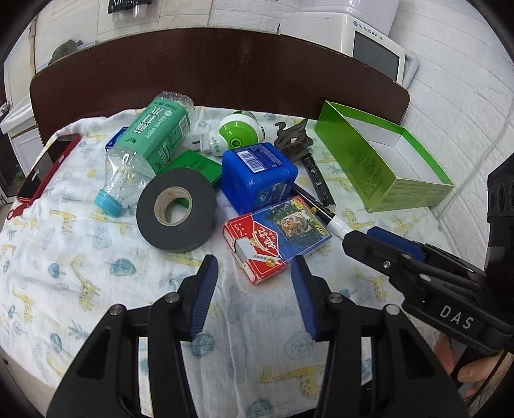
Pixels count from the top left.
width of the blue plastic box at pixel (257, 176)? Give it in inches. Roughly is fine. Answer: 3 inches
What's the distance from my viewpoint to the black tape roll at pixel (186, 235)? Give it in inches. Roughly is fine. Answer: 6 inches
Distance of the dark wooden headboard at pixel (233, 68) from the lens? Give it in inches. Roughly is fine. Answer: 10 inches
